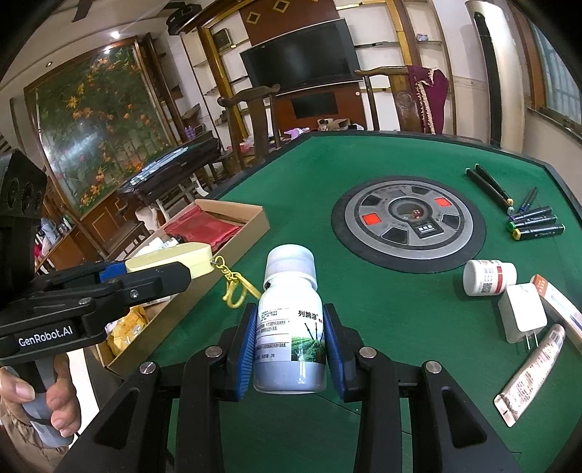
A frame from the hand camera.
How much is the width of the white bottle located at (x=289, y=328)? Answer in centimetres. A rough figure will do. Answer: 3cm.
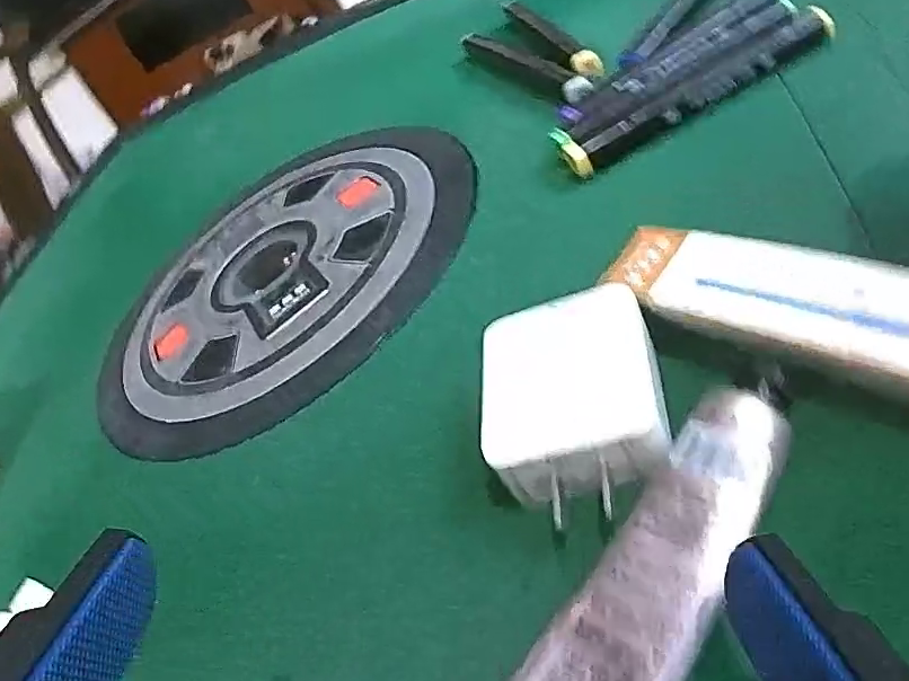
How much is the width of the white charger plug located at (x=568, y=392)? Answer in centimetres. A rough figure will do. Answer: 5cm.
